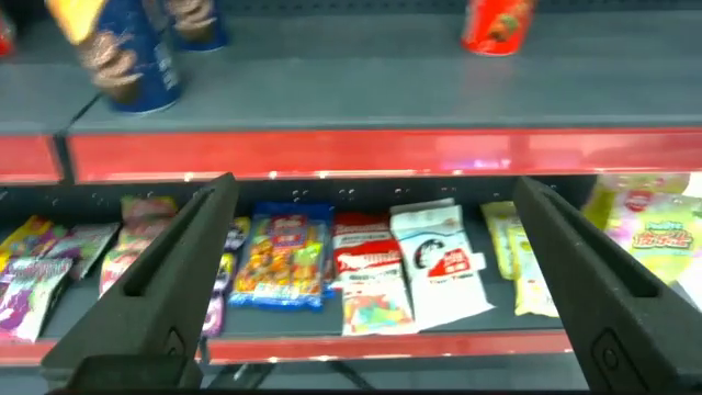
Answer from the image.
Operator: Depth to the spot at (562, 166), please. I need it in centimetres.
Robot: 32.0 centimetres
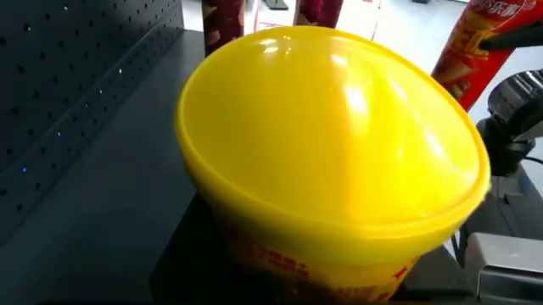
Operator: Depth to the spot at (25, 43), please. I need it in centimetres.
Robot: 25.0 centimetres
